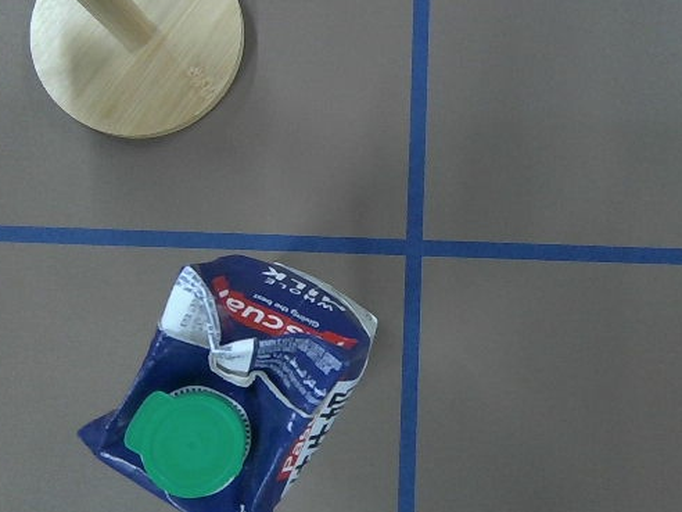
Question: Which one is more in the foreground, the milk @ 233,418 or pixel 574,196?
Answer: The milk @ 233,418 sits closer.

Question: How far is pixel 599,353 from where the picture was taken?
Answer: Close to 38.2 cm.

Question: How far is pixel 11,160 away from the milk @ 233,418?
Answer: Around 28.8 cm.

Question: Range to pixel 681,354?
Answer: Pixel 681,354 sits about 37.9 cm away.

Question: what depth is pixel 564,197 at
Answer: 38.6 cm.

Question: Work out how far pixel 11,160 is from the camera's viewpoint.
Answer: 40.5 cm, roughly.

